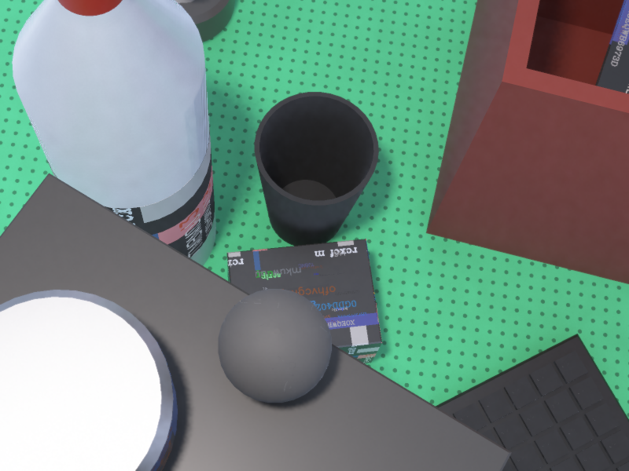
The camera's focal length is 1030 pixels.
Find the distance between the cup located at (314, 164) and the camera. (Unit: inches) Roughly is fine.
27
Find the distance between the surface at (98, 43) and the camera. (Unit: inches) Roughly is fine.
17
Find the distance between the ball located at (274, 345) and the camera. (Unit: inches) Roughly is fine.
14
